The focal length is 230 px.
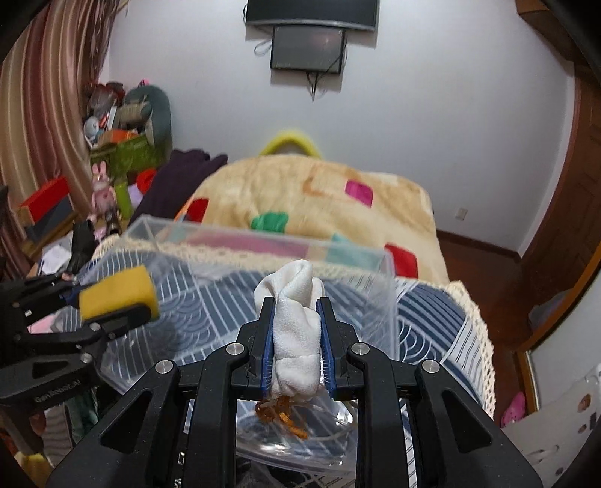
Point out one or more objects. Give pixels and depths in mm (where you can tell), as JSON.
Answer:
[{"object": "orange-brown cord", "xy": [280, 412]}, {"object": "smaller screen", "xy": [308, 49]}, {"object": "television", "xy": [312, 13]}, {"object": "rolled white cloth", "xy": [295, 319], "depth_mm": 99}, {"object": "pink rabbit toy", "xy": [102, 187], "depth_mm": 726}]

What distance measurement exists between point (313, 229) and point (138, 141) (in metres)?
1.423

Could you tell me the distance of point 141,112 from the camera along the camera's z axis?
1.112 metres

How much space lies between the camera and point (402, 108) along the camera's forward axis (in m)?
1.068

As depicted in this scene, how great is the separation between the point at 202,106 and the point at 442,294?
1.649 m

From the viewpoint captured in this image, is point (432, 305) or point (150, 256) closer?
point (432, 305)

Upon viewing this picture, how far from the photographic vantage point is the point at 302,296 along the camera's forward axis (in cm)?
11.7

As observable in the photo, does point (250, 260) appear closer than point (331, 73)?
Yes

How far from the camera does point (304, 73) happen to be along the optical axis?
1.057 meters

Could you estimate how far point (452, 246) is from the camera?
1.483m

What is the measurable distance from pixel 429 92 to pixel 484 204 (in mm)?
912

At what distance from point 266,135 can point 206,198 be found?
96.0 centimetres

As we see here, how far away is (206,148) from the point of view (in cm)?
145.7

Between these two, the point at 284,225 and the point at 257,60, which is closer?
the point at 284,225

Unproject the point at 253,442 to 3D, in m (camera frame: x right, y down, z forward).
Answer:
(-0.029, 0.140, 0.124)

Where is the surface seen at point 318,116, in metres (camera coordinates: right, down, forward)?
(0.147, -0.789, 1.217)

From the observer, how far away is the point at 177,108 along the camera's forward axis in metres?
1.274

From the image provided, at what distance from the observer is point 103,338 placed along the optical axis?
0.326 ft
